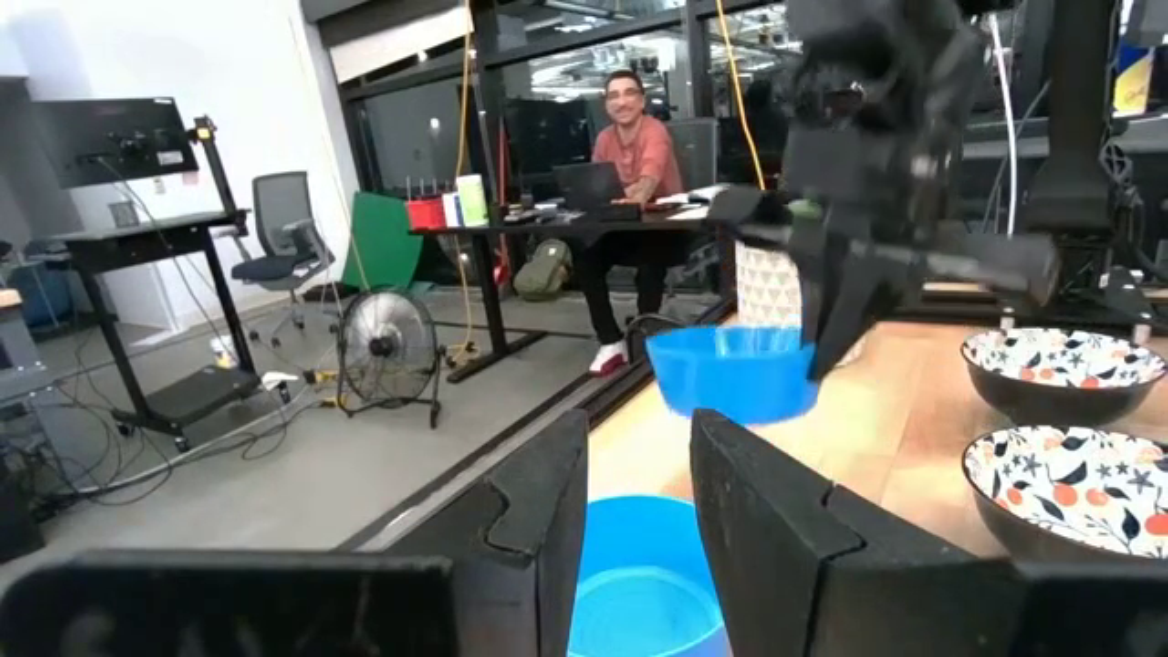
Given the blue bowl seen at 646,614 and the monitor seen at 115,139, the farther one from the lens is the monitor.
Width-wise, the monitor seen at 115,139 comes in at 1.1 ft.
